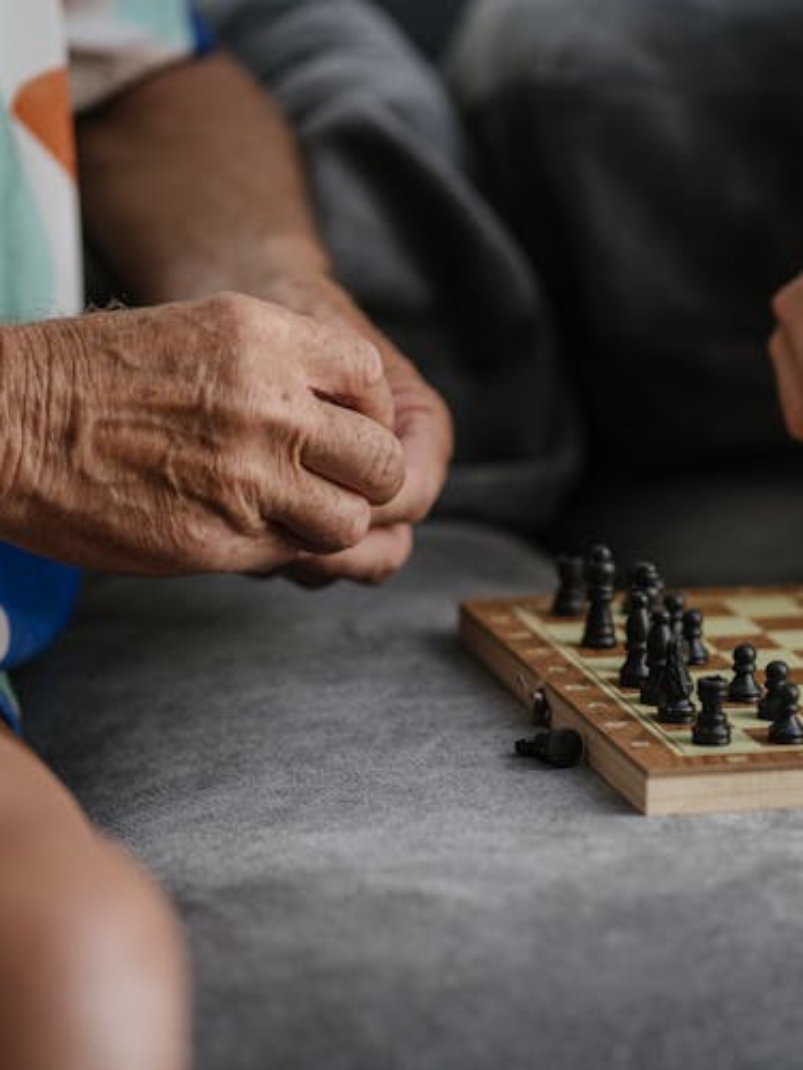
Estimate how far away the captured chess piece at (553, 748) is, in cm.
156.6
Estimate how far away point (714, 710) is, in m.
1.523
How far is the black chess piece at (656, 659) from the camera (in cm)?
160.0
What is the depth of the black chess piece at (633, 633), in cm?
162.6
